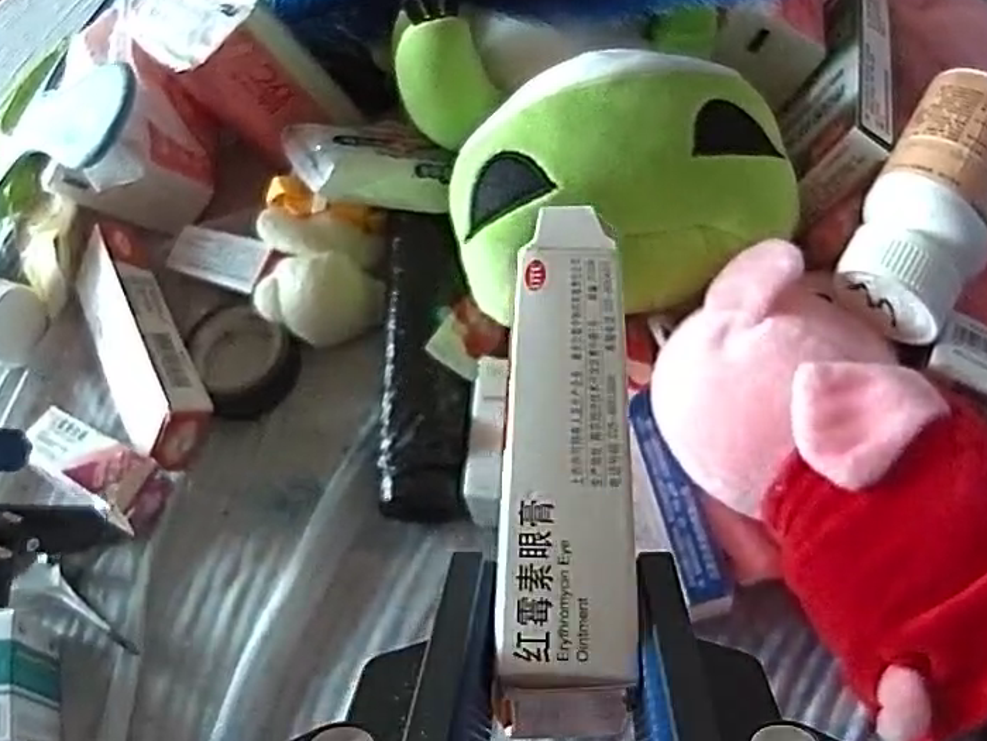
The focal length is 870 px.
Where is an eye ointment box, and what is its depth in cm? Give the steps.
Position in the image: (567, 500)
Endpoints: (502, 471), (628, 471)
Span in the image = 628 - 502 = 126 px
True span ≈ 1.7 cm
Depth = focal length × true span / span in the image = 870 × 1.7 / 126 = 11.7 cm
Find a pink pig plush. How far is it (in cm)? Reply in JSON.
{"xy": [935, 558], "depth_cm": 23.2}
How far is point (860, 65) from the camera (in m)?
0.34
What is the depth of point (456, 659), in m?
0.09
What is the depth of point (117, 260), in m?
0.38
